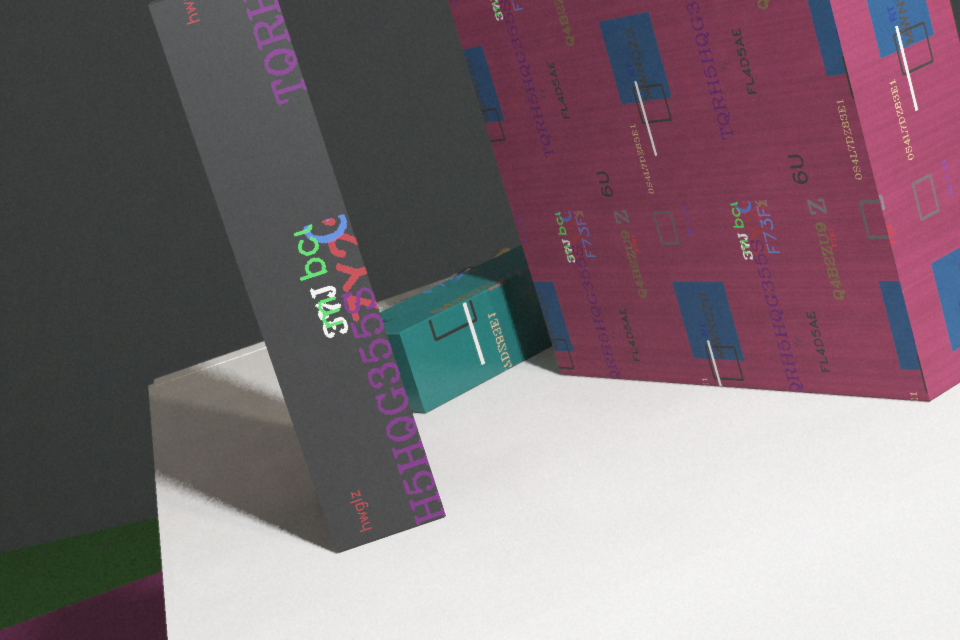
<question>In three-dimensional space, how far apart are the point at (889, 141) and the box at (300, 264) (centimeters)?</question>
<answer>Around 19.2 cm.</answer>
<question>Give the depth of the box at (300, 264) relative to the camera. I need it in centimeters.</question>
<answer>Approximately 54.1 cm.</answer>
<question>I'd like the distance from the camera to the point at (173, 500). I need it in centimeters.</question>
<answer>Close to 68.4 cm.</answer>
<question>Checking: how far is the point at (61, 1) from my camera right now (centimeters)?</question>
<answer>Maybe 383.2 cm.</answer>
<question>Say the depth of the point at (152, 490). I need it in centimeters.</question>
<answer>Close to 415.8 cm.</answer>
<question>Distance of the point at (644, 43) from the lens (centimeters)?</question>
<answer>The point at (644, 43) sits about 57.3 cm away.</answer>
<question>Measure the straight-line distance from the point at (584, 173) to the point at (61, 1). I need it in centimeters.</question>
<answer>About 343.0 cm apart.</answer>
